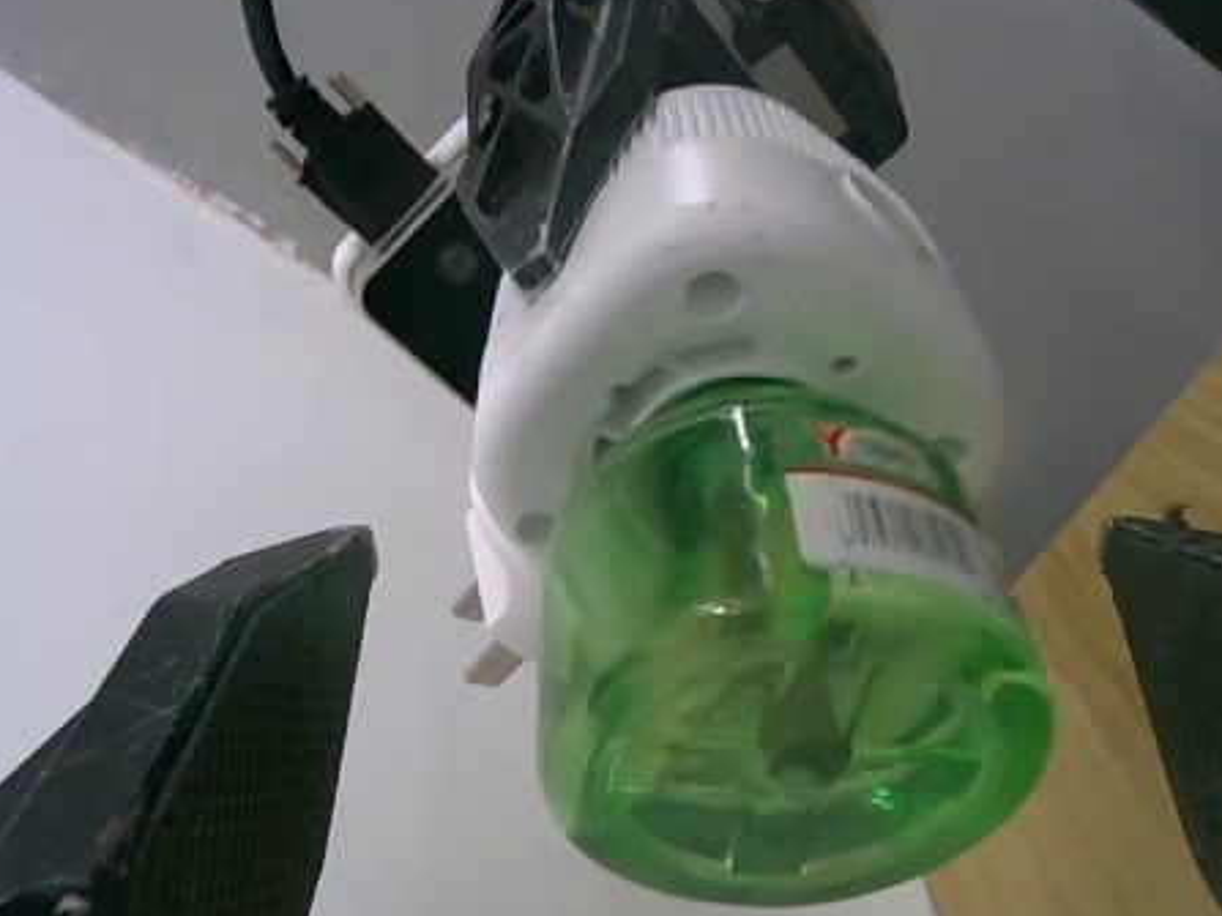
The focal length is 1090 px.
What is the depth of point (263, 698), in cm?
7.5
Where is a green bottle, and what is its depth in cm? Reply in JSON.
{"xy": [796, 709], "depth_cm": 9.4}
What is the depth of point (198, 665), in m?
0.070
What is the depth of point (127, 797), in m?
0.061
